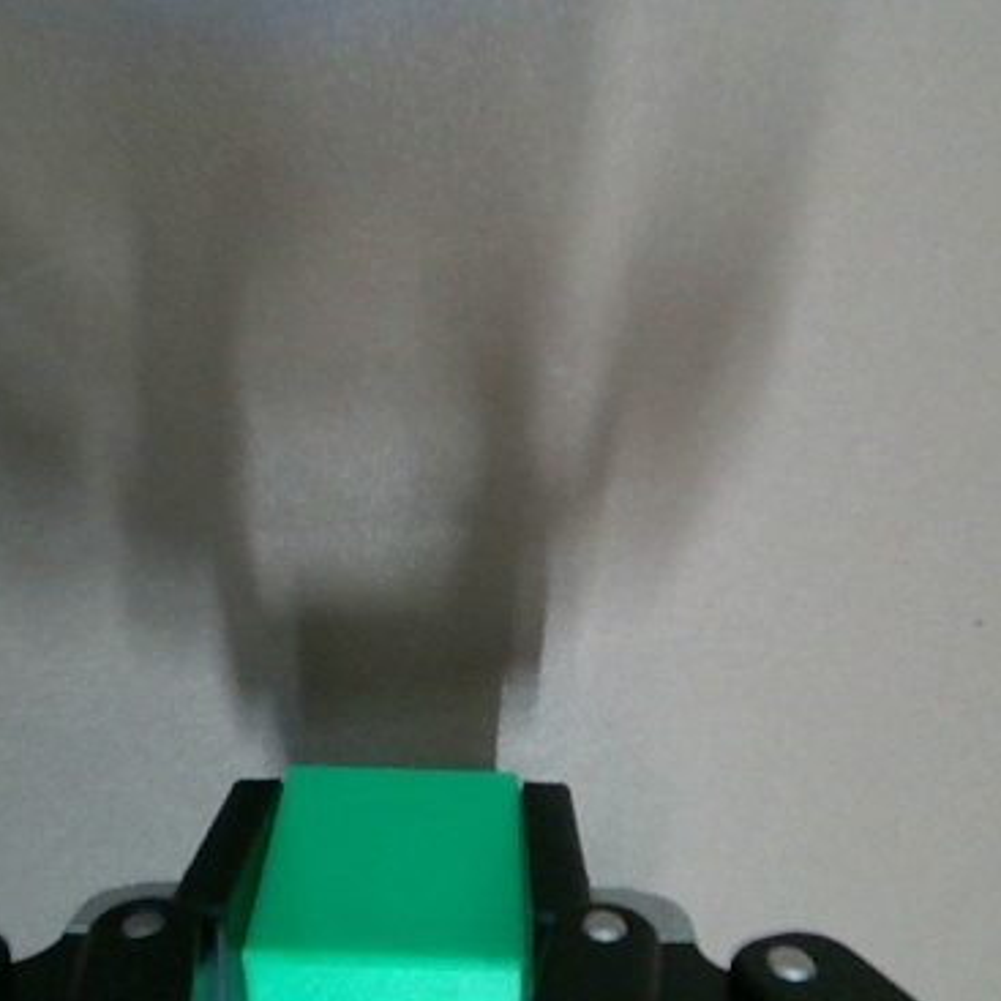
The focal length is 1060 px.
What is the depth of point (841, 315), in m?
0.151
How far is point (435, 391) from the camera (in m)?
0.153
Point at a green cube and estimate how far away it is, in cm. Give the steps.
Pixel: (388, 942)
Edge pixels: (246, 949), (527, 949)
Span in the image = 527 - 246 = 281 px
Real span ≈ 3.2 cm
Depth = focal length × real span / span in the image = 1060 × 3.2 / 281 = 12.1 cm
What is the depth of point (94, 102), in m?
0.136
